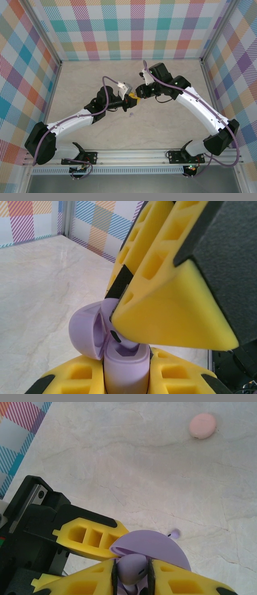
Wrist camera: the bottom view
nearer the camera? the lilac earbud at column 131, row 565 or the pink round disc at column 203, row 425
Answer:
The lilac earbud.
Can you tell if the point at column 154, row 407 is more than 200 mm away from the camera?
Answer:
Yes.
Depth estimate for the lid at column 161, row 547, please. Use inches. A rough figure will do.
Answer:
4 in.
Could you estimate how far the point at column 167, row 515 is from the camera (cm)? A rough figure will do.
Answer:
35 cm.
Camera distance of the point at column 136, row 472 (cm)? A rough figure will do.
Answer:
40 cm.
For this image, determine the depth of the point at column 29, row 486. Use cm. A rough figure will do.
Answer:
13 cm.
